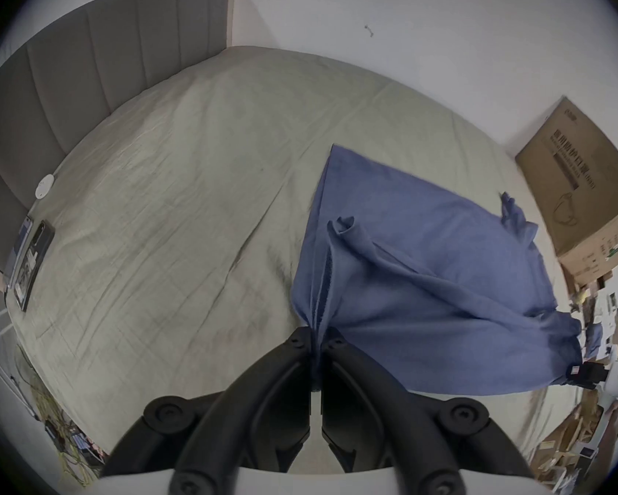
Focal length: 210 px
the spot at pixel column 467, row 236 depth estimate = 0.284 m
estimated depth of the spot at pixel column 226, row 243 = 0.218 m
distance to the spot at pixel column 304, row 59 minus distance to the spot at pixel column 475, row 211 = 0.228 m
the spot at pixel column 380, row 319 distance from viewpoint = 0.207 m
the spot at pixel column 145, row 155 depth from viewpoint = 0.252 m
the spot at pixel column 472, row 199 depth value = 0.341 m
